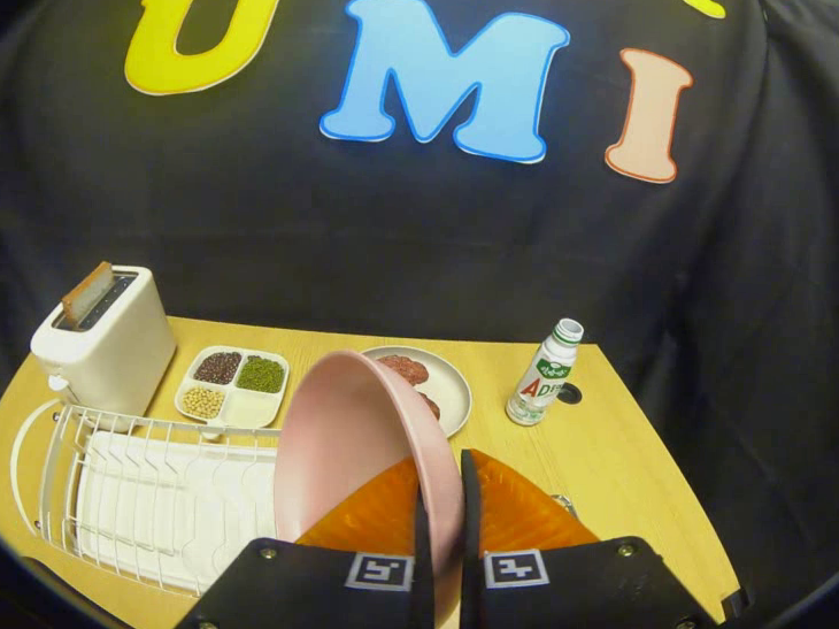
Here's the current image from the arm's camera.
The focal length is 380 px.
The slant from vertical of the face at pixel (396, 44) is 2°.
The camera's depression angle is 33°.
